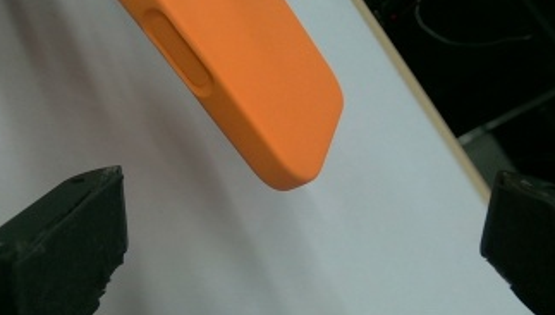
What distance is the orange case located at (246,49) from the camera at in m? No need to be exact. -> 0.11 m
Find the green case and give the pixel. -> I can't find the green case in this picture.
